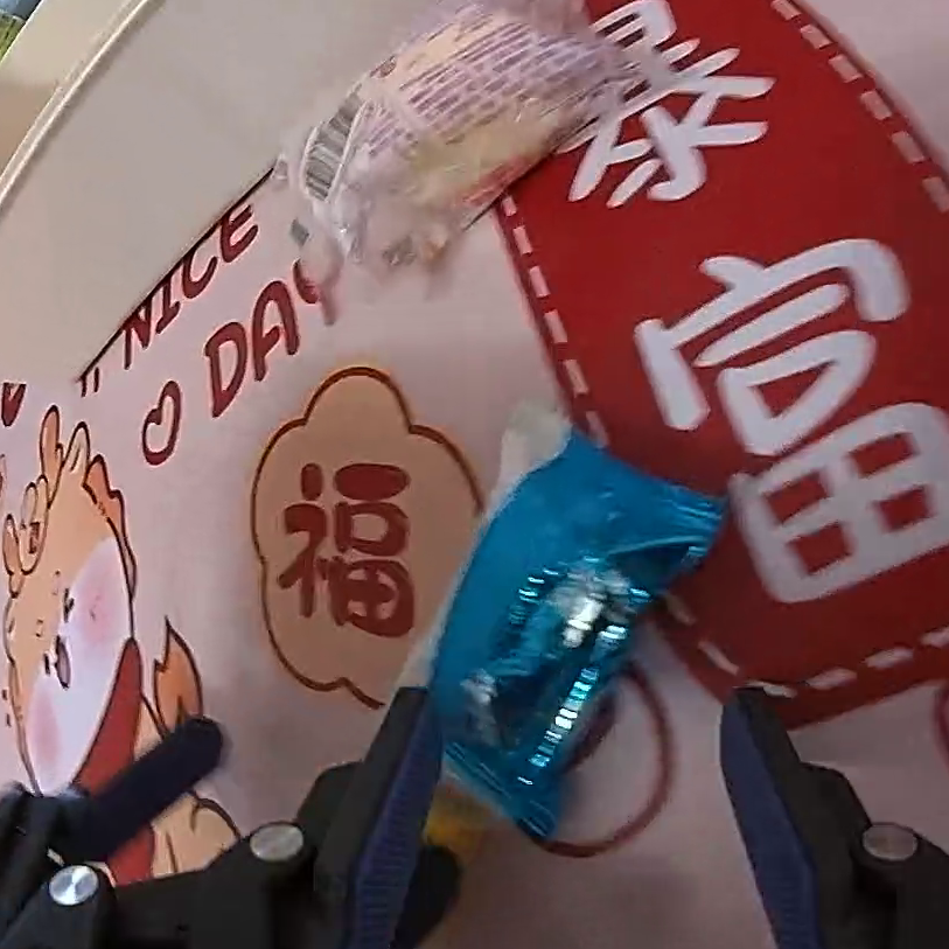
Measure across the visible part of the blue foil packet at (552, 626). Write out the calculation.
Actual span ≈ 3.4 cm
Opposite edges: (461, 576), (621, 664)
Apparent span = √((621 − 461)² + (664 − 576)²) = 183 px
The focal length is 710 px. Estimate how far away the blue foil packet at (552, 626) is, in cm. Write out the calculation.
Distance = focal length × actual span / apparent span = 710 × 3.4 / 183 = 13.2 cm
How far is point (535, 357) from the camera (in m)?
0.158
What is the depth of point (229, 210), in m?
0.227
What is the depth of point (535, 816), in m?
0.136
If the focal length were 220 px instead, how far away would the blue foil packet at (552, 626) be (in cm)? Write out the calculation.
Distance = focal length × actual span / apparent span = 220 × 3.4 / 183 = 4.1 cm
